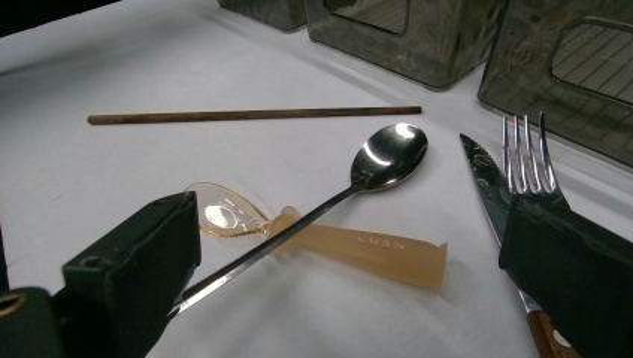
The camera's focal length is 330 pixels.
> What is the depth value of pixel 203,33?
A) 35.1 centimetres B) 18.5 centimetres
A) 35.1 centimetres
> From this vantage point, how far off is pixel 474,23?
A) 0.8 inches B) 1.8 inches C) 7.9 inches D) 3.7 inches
C) 7.9 inches
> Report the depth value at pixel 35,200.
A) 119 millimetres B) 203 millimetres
B) 203 millimetres
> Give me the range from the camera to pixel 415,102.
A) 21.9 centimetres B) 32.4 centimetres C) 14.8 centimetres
A) 21.9 centimetres
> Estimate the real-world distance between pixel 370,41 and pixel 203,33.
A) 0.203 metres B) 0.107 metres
A) 0.203 metres
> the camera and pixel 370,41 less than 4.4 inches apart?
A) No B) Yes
A) No
